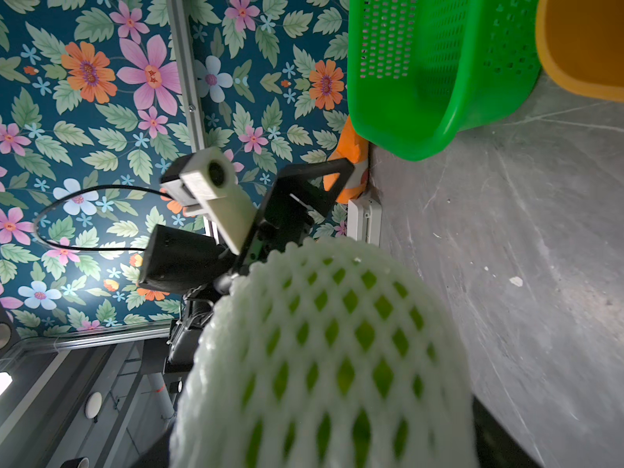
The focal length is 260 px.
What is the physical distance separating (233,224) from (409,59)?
32.7cm

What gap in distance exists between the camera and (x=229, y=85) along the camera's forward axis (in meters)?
0.613

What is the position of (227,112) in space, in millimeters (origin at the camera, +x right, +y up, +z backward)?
(-200, 275, -639)

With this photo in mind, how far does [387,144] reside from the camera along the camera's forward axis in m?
0.275

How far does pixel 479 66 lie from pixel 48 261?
98.6cm

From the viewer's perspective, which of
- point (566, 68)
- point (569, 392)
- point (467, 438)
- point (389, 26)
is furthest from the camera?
point (389, 26)

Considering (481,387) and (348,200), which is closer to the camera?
(481,387)

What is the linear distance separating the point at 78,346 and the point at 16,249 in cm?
31.9

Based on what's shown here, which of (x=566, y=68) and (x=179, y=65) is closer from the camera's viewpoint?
(x=566, y=68)

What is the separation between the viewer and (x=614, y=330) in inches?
6.58

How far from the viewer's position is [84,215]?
0.689 metres

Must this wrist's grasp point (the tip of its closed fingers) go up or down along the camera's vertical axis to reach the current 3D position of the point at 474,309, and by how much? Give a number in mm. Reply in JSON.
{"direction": "down", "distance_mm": 32}

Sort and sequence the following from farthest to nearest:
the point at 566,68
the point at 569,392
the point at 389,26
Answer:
the point at 389,26 > the point at 569,392 > the point at 566,68

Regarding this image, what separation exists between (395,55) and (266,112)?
37.5cm

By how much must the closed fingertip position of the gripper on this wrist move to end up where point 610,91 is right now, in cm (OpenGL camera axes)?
(13.4, 11.1, -1.7)

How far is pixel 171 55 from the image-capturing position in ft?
1.855

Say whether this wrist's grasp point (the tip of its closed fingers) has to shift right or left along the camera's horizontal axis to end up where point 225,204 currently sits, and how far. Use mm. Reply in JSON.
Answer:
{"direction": "left", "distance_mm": 79}

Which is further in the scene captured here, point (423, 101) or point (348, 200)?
point (348, 200)

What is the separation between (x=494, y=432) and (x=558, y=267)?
0.684ft

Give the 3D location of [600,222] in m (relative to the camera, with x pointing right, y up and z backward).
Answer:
(0.200, 0.007, -0.169)

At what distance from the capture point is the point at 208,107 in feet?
2.057

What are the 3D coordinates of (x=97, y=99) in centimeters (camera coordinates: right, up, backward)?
(-45.8, 27.0, -58.3)

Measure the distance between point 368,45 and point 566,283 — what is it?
34.1 centimetres

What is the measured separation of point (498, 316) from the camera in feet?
0.857

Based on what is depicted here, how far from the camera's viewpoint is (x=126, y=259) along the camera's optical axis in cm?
75.6

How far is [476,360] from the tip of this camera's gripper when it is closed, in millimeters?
287

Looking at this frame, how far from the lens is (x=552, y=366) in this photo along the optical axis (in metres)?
0.211
